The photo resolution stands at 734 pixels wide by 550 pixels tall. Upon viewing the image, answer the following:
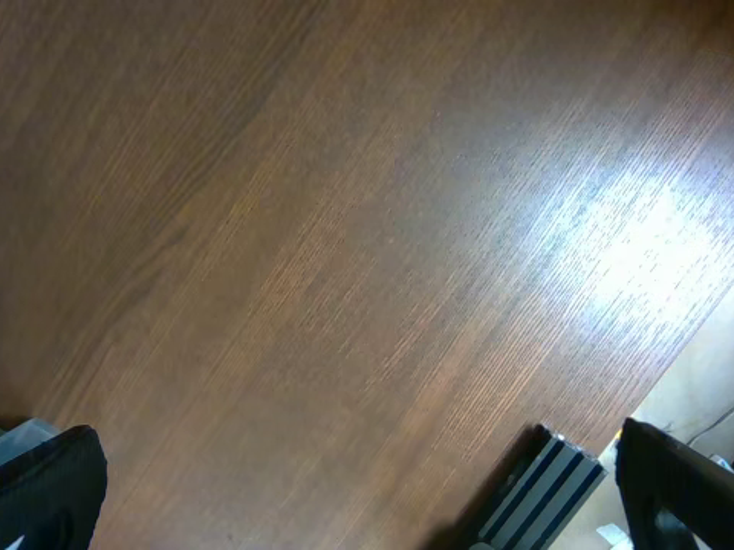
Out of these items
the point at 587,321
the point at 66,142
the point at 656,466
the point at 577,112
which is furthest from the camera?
the point at 587,321

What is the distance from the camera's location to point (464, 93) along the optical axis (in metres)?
0.36

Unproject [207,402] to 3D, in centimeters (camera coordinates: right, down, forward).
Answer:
(-12.7, 10.1, 38.7)

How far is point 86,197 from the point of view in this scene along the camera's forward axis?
1.146 feet

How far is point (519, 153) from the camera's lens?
1.229 ft

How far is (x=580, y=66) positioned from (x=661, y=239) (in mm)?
148

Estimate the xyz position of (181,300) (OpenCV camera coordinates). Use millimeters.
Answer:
(-141, 19, 370)

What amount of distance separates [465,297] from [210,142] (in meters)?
0.22

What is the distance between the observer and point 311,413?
1.301ft

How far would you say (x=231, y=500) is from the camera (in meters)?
0.40

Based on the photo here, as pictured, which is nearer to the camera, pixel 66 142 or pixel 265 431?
pixel 66 142

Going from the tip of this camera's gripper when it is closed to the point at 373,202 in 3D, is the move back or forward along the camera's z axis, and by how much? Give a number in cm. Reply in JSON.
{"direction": "forward", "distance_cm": 27.6}

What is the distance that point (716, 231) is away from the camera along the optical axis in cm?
40.1

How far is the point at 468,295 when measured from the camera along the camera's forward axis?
39.1 centimetres

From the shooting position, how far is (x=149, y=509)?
39.8 cm

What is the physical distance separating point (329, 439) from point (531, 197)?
0.25 m

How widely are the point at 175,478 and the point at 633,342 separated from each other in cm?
38.9

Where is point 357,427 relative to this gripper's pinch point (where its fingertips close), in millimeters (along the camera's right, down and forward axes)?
(-3, 89, 307)

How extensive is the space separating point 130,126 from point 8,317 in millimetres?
173

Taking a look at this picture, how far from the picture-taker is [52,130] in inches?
13.34

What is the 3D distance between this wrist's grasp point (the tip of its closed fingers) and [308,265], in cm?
28.5

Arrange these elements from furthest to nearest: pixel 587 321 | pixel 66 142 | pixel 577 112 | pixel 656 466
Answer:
pixel 587 321
pixel 577 112
pixel 66 142
pixel 656 466

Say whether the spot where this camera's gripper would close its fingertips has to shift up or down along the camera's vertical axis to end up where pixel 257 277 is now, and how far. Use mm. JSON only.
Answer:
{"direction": "up", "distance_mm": 33}

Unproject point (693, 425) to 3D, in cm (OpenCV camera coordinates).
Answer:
(75.4, 34.8, 118.0)

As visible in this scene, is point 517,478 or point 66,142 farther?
point 517,478

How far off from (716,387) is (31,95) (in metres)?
1.38

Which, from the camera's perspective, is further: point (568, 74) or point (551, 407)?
point (551, 407)
